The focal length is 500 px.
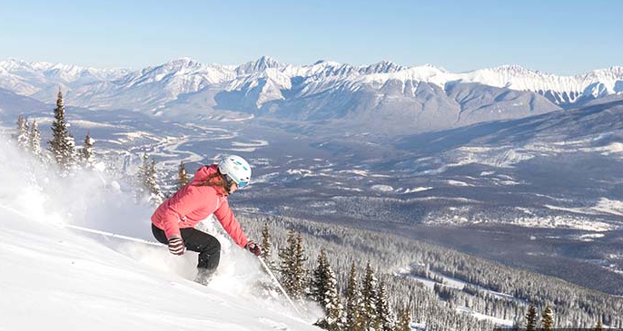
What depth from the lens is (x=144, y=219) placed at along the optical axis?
1460cm

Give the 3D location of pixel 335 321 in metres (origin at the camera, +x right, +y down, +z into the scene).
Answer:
(1.27, 8.30, 26.72)

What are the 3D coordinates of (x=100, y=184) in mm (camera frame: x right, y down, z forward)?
(-8052, 726, 18939)

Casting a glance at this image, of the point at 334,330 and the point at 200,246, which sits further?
the point at 334,330

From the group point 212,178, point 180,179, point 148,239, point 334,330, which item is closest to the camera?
point 212,178

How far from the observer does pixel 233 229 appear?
1021 centimetres

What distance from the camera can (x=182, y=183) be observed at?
36368 mm

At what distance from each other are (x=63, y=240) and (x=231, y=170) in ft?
11.0

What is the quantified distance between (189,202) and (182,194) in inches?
7.3

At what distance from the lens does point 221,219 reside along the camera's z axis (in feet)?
32.6

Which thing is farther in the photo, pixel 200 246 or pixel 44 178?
pixel 44 178

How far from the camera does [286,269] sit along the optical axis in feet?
99.9

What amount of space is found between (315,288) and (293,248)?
2.99m

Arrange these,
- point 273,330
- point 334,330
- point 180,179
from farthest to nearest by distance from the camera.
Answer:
point 180,179
point 334,330
point 273,330

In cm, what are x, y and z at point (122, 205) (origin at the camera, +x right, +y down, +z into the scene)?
(-602, 127, 1581)

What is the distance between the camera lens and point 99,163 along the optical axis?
35270 mm

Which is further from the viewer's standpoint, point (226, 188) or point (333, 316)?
point (333, 316)

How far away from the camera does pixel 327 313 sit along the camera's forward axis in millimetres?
26992

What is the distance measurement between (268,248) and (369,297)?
6743mm

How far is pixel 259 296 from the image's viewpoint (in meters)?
12.6

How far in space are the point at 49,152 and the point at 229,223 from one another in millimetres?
32649

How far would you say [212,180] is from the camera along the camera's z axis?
9.03 m

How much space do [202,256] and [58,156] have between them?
30.1 m
